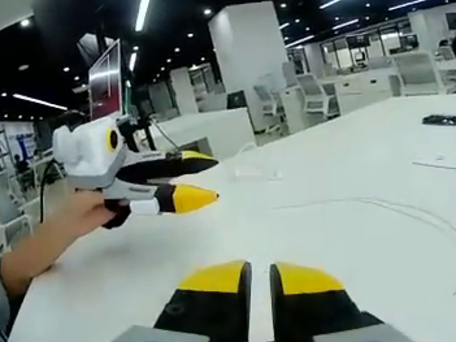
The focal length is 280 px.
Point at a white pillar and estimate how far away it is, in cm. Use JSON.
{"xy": [244, 30], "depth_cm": 448.7}
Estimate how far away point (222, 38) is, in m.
4.651
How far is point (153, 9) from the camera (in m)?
4.102
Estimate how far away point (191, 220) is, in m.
0.386
